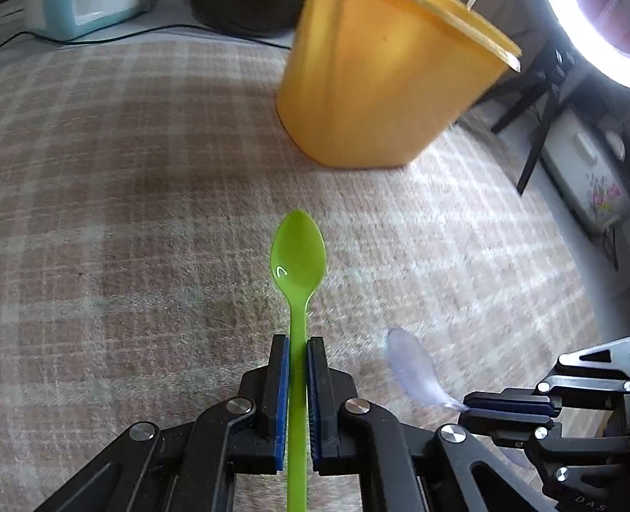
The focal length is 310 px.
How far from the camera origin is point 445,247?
0.229 metres

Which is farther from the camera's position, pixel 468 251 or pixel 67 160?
pixel 468 251

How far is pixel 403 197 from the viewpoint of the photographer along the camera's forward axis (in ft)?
0.772

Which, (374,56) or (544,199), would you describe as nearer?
(374,56)

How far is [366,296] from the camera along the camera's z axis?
0.179 m

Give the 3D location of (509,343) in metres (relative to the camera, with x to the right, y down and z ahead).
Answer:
(0.160, 0.069, 0.213)

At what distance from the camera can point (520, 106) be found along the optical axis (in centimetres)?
34.8

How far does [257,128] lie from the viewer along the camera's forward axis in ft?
0.691

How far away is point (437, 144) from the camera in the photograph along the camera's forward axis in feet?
1.011

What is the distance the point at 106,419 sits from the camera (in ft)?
0.320

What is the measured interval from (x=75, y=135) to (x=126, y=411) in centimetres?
17.4

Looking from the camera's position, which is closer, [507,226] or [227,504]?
[227,504]

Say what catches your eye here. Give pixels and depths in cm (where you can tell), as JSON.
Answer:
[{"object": "bench", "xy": [67, 230], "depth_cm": 12.5}, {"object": "bright ring light", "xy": [623, 13]}, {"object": "green spoon", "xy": [298, 260], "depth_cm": 13.2}, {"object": "clear spoon", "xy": [410, 366]}]

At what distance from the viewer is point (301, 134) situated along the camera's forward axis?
0.672ft

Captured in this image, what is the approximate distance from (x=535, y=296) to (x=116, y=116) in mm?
399

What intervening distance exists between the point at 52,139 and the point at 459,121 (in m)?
0.461

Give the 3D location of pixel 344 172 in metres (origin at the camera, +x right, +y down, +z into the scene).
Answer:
(0.022, -0.061, 0.222)

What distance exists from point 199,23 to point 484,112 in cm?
48.7
